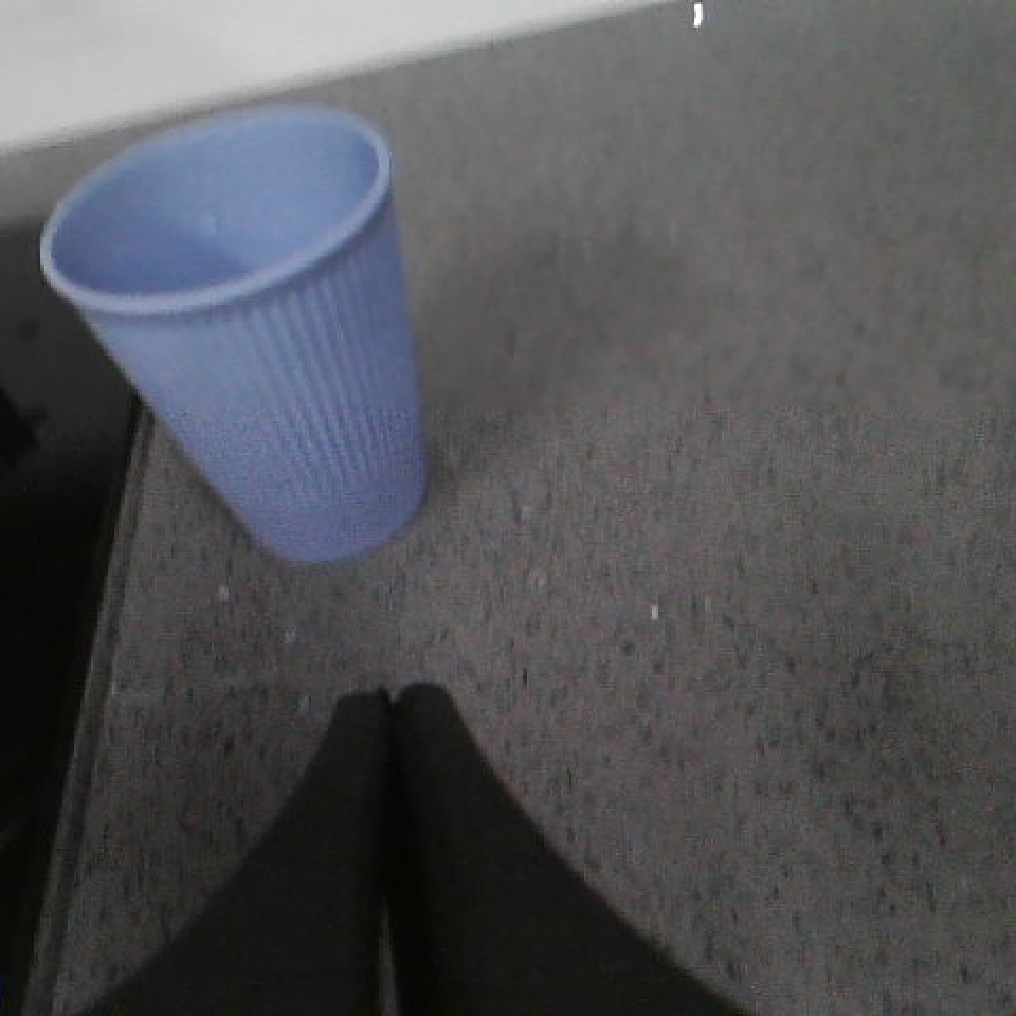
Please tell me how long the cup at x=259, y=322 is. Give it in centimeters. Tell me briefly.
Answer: Judging from the image, the cup at x=259, y=322 is about 10.9cm long.
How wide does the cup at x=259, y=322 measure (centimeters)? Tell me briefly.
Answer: The cup at x=259, y=322 has a width of 7.0cm.
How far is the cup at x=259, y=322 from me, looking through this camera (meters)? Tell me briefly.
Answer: Measured from the camera, the cup at x=259, y=322 is 0.210m away.
